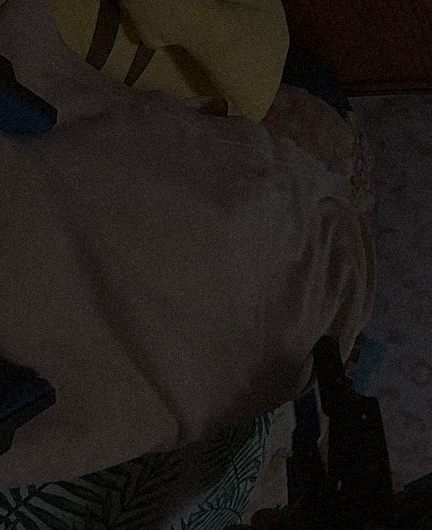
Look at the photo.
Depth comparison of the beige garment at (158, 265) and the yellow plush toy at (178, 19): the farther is the yellow plush toy.
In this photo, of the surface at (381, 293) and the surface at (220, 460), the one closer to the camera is the surface at (220, 460).
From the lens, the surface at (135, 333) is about 131 millimeters away.
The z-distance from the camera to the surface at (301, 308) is 212 millimeters.
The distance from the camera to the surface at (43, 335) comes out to 108 millimeters.
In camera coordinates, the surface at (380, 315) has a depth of 1853 millimeters.
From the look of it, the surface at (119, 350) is 131 millimeters from the camera.
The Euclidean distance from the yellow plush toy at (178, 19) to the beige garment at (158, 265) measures 206 millimeters.
